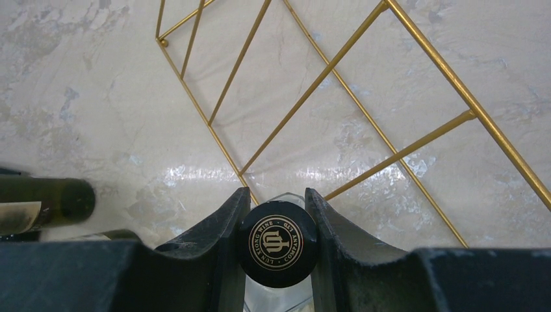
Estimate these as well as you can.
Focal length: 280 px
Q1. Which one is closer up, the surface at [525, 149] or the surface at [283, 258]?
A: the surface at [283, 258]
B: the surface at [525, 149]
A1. A

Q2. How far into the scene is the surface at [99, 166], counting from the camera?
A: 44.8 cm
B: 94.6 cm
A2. A

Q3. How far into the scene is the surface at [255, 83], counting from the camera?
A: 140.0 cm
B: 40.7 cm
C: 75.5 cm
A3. B

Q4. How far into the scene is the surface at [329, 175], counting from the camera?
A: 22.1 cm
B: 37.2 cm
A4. B

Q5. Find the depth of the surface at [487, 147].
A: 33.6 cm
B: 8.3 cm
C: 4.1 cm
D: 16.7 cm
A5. A

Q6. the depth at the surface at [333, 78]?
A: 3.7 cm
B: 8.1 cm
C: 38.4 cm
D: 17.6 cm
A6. C

